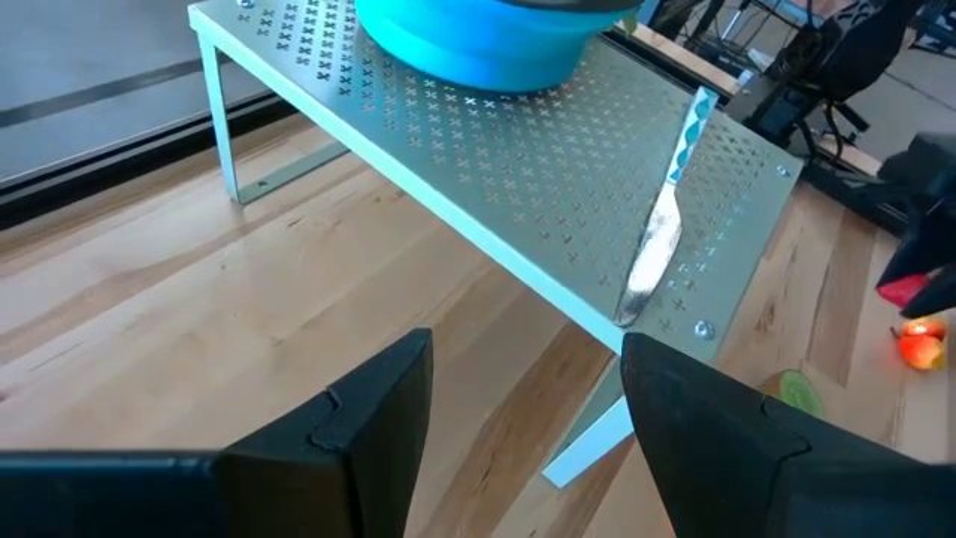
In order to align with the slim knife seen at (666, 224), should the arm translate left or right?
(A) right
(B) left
A
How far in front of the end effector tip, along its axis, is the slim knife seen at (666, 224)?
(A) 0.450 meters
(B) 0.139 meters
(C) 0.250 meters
B
